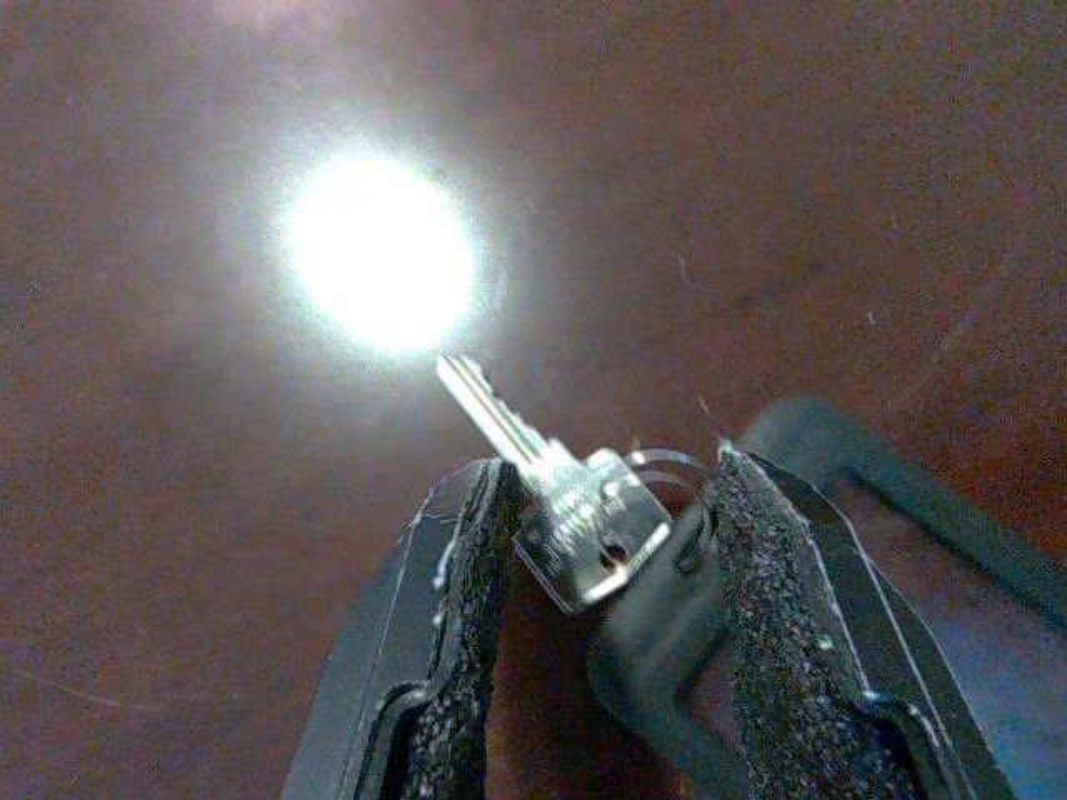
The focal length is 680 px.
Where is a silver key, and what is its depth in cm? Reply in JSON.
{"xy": [557, 499], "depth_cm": 11.6}
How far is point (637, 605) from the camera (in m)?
0.114
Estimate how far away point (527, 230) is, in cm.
14.0
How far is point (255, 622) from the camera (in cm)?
12.6
